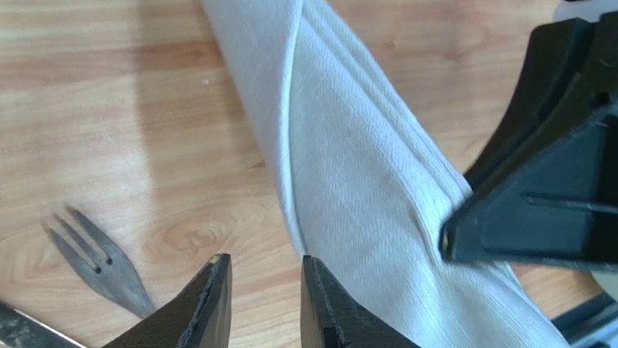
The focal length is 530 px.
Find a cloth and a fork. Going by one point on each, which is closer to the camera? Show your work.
Cloth: at (371, 184), depth ≈ 18.5 cm
Fork: at (107, 272), depth ≈ 27.2 cm
Comparison: 18.5 < 27.2
Closer to the camera: cloth
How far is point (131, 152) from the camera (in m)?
0.272
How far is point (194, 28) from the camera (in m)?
0.279
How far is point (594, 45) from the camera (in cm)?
19.9
